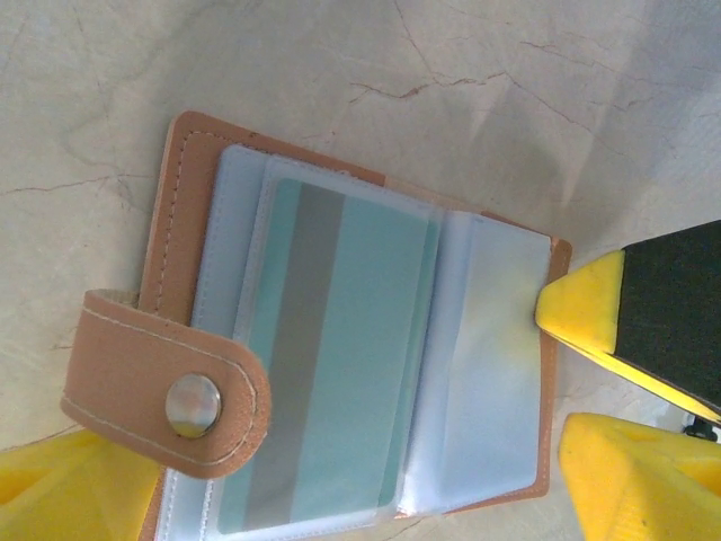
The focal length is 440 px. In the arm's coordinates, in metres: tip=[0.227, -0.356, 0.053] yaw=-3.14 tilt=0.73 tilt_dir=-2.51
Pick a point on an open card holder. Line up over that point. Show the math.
Open card holder: at (185, 214)
Spot straight below the gripper: (303, 408)
Offset right in the image ≈ -0.026 m
Offset up in the image ≈ 0.048 m
Image right, in the arm's axes = (cos(yaw), sin(yaw)) = (cos(-3.14), sin(-3.14)) = (-1.000, -0.002)
Image up, in the arm's axes = (-sin(yaw), cos(yaw)) = (0.002, -1.000)
Move = offset right · image right + offset up · image up = -0.026 · (-1.000, -0.002) + 0.048 · (0.002, -1.000) = (0.026, -0.048) m
Target = tip + move = (0.227, -0.356) + (0.026, -0.048) = (0.253, -0.404) m
Length of the move = √(0.026² + (-0.048)²) = 0.055 m
Lined up already (within 0.02 m)? 0.055 ≥ 0.02, so no
